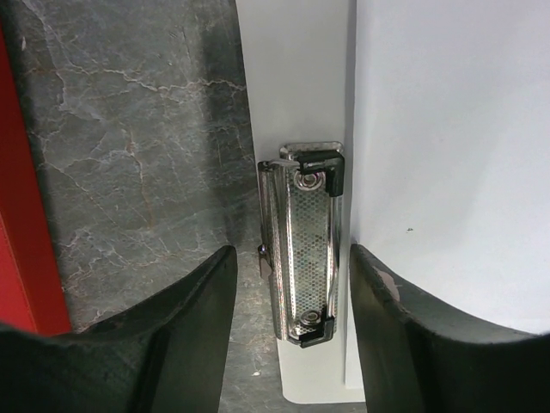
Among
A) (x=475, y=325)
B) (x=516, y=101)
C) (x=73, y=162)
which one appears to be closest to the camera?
(x=475, y=325)

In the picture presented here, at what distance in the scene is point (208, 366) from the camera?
0.101 m

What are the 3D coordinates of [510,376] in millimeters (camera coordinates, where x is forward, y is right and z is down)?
(42, 28, 20)

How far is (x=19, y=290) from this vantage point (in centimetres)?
14.4

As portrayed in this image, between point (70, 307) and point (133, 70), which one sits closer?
point (133, 70)

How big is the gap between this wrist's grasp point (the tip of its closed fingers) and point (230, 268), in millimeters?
27

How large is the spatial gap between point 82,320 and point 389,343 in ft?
0.517

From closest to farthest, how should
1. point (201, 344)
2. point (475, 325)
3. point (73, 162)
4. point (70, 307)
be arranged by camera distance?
point (475, 325) < point (201, 344) < point (73, 162) < point (70, 307)

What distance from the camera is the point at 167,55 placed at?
11.5 cm

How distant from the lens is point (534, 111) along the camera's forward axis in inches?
4.57

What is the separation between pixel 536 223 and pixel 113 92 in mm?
162

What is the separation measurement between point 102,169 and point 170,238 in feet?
0.122

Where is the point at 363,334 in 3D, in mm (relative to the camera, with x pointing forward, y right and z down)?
(118, 29, 41)

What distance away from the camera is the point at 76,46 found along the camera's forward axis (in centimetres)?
11.5

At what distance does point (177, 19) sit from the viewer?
109 mm

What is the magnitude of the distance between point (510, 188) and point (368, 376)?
0.280 feet

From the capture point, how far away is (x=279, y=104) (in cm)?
12.1

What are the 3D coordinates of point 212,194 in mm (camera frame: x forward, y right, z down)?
(141, -23, -5)

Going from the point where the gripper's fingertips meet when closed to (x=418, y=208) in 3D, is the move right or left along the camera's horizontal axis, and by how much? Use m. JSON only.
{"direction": "right", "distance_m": 0.048}

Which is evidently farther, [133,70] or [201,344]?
[133,70]

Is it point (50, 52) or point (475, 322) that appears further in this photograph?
point (50, 52)

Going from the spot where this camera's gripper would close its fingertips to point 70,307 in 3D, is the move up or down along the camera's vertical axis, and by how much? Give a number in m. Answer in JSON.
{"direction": "down", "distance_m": 0.029}

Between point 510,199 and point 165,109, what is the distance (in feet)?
0.421

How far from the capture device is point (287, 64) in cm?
11.4

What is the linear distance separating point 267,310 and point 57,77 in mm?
123

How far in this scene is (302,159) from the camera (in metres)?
0.125

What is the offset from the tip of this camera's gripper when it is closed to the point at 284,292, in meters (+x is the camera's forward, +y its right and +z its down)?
(0.010, -0.003, 0.017)
